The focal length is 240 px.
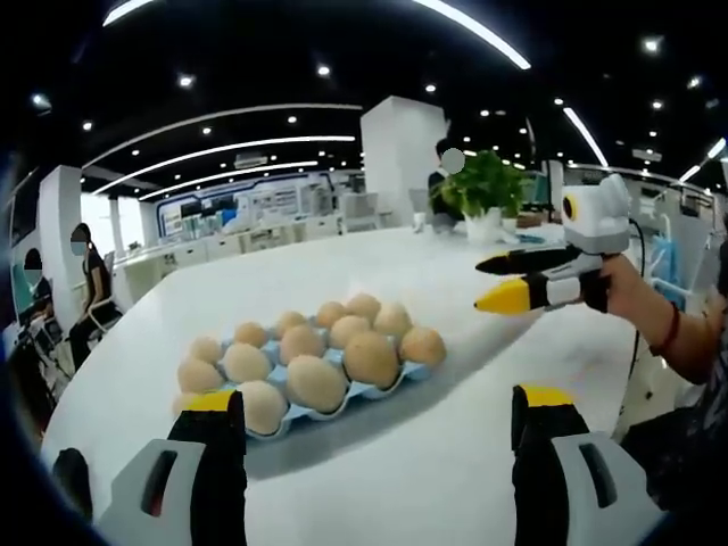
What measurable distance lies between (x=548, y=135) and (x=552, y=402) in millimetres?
6374

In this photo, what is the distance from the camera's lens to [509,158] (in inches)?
189.30

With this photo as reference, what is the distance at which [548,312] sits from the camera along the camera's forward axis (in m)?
0.293

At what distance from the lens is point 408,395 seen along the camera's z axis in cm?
19.2

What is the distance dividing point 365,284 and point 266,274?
0.997 ft

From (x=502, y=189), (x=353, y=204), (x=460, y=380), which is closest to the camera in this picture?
(x=460, y=380)

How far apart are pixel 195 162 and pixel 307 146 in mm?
2925

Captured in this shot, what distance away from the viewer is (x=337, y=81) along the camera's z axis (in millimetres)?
2642

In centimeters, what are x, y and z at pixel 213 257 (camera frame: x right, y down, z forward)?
(-173.2, -22.6, 220.4)

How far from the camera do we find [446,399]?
18.1cm

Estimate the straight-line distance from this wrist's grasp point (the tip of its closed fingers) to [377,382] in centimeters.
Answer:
5.3

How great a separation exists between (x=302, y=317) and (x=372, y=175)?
13.396 feet

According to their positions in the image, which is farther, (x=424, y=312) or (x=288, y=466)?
(x=424, y=312)

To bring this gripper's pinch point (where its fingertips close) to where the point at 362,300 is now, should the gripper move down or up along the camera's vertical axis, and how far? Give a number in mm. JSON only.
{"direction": "up", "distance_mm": 25}

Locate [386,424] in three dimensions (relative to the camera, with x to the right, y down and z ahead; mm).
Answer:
(10, 113, 163)

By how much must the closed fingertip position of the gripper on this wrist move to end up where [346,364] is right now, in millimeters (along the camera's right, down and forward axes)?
(-18, 16, 54)

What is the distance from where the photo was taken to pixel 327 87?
9.082ft

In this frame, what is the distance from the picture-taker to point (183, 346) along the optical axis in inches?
10.80

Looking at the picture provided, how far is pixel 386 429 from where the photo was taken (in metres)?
0.158

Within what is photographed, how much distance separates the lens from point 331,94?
3.032m

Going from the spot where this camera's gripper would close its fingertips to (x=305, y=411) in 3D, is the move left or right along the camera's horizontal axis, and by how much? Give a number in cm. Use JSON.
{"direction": "left", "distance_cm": 4.2}

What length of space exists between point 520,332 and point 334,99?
430.8cm

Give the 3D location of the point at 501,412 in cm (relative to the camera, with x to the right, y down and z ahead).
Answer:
(10.4, 10.9, 15.4)

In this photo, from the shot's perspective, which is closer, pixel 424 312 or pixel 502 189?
pixel 424 312

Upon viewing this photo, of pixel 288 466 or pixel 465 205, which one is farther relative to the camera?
pixel 465 205

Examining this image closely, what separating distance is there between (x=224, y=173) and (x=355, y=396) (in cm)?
653.5

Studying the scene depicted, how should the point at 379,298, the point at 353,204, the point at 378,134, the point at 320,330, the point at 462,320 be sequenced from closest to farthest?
1. the point at 320,330
2. the point at 462,320
3. the point at 379,298
4. the point at 353,204
5. the point at 378,134
